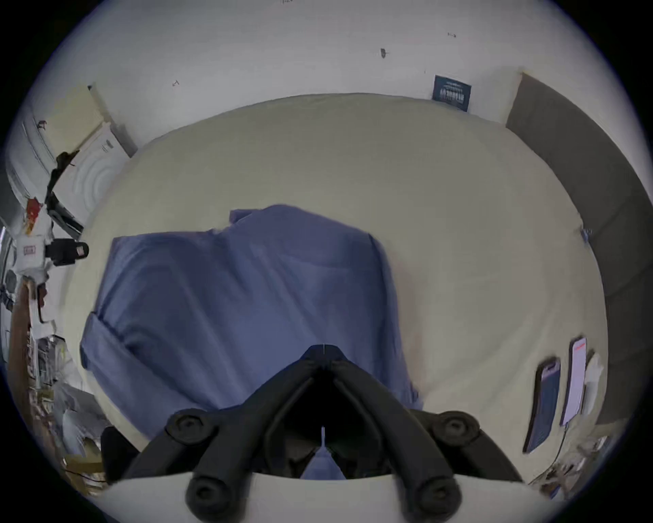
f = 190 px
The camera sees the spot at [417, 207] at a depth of 25.6 centimeters.
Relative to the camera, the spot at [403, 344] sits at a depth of 18.0 centimeters.
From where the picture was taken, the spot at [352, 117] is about 42.2 centimeters away.
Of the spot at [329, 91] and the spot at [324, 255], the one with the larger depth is the spot at [329, 91].
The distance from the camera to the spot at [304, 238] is 23.7 centimeters.
